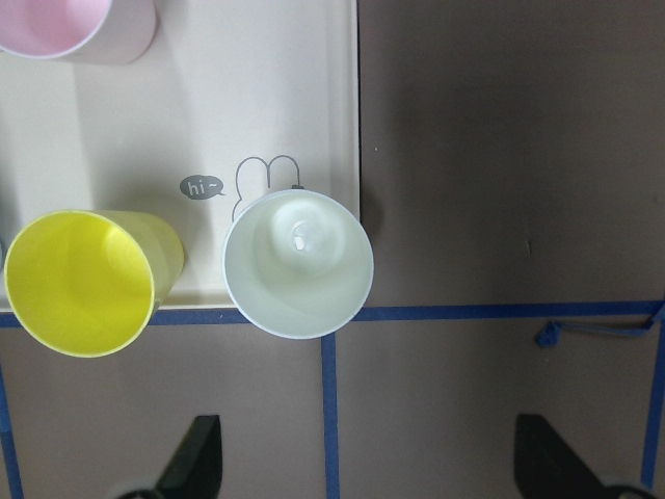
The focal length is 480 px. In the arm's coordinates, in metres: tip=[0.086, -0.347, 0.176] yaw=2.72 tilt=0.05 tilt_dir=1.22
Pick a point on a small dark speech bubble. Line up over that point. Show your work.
Small dark speech bubble: at (200, 187)
Going straight down, the gripper lands at: (353, 294)
Error right in the image ≈ -0.100 m
Error up in the image ≈ 0.074 m
Image right, in the arm's axes = (cos(yaw), sin(yaw)) = (cos(2.72), sin(2.72)) = (-0.912, 0.409)
Image up, in the arm's axes = (-sin(yaw), cos(yaw)) = (-0.409, -0.912)
Move = error right * image right + error up * image up = -0.100 * (-0.912, 0.409) + 0.074 * (-0.409, -0.912) = (0.061, -0.108) m
Goal = tip + move = (0.086, -0.347) + (0.061, -0.108) = (0.147, -0.455) m
Distance to move = sqrt(0.061^2 + (-0.108)^2) = 0.124 m
Lined up to begin with (within 0.02 m)? 0.124 >= 0.02, so no
